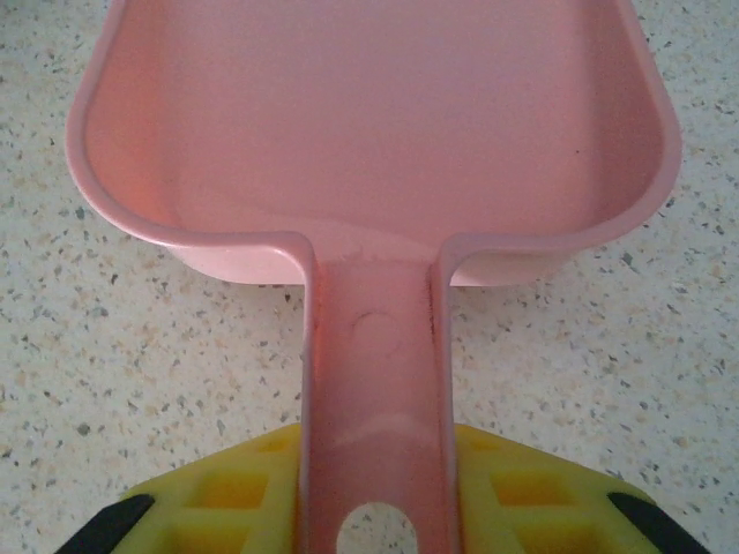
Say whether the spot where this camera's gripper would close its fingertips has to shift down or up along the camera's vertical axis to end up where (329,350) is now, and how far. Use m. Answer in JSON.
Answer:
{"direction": "up", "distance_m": 0.022}

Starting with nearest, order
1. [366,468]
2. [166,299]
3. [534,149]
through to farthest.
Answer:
1. [366,468]
2. [534,149]
3. [166,299]

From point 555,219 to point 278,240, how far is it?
77 mm

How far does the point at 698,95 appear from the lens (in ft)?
0.556

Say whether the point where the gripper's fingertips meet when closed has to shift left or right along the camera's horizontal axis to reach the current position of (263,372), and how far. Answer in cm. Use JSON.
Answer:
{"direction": "left", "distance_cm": 3.5}

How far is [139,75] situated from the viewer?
121 mm

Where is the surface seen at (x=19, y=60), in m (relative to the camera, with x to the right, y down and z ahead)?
(-0.142, -0.089, 0.180)

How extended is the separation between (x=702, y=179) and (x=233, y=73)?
0.164 meters

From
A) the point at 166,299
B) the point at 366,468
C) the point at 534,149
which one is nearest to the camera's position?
the point at 366,468

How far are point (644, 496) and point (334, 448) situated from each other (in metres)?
0.049

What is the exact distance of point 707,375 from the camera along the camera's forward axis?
0.138 metres

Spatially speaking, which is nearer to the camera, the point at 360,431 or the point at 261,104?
the point at 360,431

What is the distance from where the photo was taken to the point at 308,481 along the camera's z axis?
7.6cm

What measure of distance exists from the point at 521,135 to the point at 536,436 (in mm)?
88

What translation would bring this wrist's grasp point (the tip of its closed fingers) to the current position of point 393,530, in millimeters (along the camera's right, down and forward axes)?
(5, 36, 34)

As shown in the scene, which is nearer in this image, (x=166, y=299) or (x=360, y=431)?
(x=360, y=431)

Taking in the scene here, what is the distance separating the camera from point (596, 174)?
0.398ft

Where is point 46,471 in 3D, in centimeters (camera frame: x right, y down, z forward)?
(-9.6, 5.6, 13.3)

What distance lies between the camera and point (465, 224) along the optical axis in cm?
12.2

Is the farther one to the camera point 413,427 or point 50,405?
point 50,405

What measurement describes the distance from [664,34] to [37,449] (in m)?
0.268

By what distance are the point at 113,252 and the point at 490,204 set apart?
12.5 centimetres

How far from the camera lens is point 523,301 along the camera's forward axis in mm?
146

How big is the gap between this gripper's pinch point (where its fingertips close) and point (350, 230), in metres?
0.058

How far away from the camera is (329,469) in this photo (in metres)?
0.077

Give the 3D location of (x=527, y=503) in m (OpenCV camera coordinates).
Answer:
(0.025, 0.035, 0.071)

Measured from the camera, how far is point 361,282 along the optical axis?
9.0 cm
